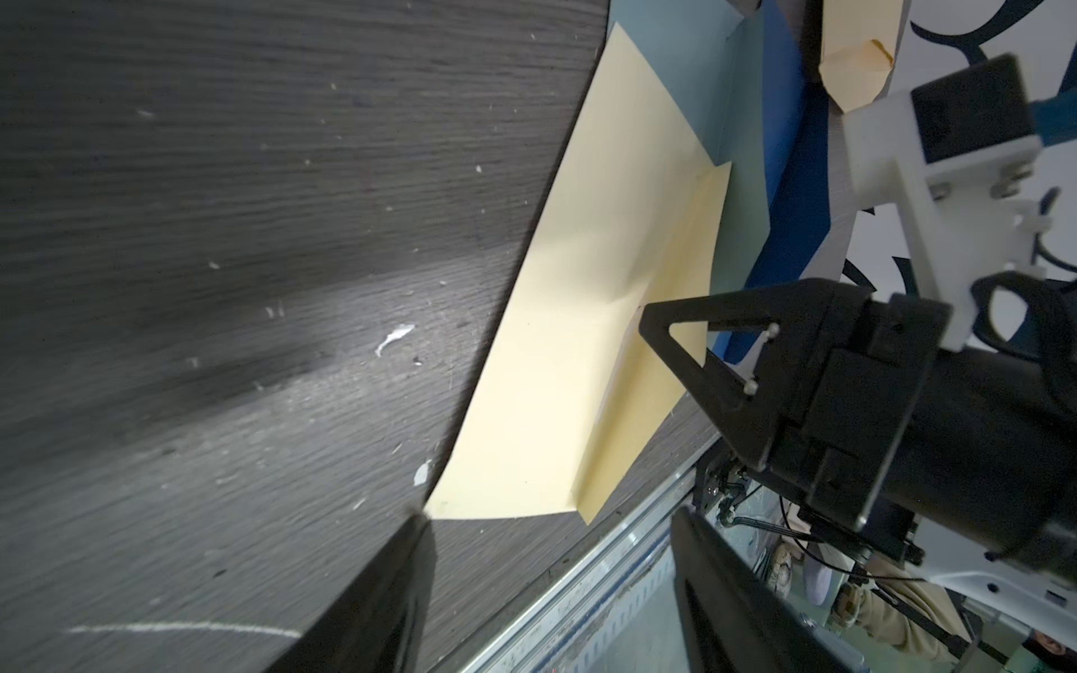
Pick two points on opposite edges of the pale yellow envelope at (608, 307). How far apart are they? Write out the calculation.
Real span ≈ 21.7 cm
Endpoints: (528, 515), (683, 117)
Apparent span = sqrt((683 - 528)^2 + (515 - 117)^2) = 427 px
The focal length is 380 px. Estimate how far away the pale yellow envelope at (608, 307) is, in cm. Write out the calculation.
Depth = focal length * real span / apparent span = 380 * 21.7 / 427 = 19.3 cm
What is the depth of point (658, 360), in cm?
20.8
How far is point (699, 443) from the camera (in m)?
0.347
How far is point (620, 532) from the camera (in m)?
0.292
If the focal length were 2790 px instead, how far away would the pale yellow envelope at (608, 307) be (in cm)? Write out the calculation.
Depth = focal length * real span / apparent span = 2790 * 21.7 / 427 = 141.8 cm
